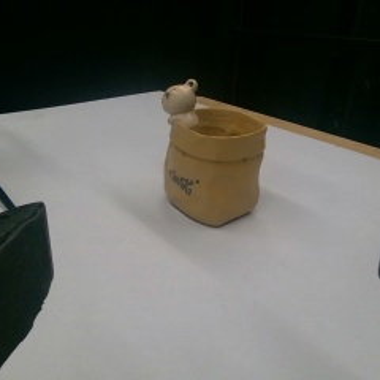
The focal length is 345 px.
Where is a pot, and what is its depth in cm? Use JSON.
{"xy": [214, 167], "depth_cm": 25.2}
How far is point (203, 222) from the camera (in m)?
0.277
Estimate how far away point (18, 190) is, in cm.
32.1
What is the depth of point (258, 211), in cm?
30.2
